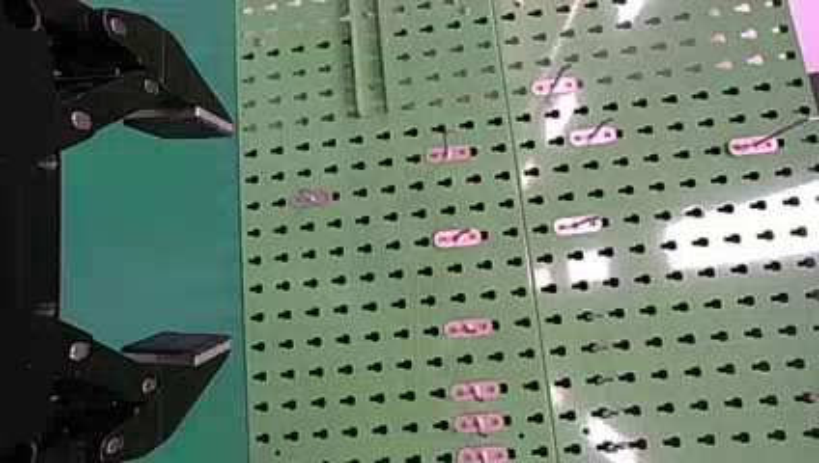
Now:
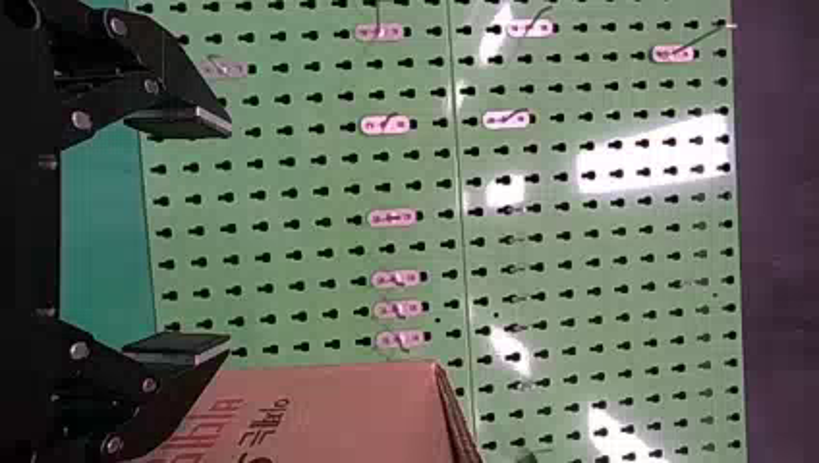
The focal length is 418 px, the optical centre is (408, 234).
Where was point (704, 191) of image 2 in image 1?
out of view
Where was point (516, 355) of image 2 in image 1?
out of view
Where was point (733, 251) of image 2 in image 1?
out of view
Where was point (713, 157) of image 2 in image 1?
out of view
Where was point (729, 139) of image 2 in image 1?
out of view
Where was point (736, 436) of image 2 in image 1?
out of view
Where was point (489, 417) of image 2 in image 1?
out of view
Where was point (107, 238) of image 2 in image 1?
hidden
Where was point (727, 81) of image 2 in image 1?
out of view
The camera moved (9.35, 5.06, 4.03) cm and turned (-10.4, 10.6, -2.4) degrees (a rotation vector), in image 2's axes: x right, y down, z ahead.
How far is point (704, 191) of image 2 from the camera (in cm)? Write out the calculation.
Match in image 1: out of view, so can't triangulate
Depth by eye ≈ 75.5 cm
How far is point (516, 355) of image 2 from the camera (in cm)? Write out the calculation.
Match in image 1: out of view, so can't triangulate
Depth by eye ≈ 74.9 cm
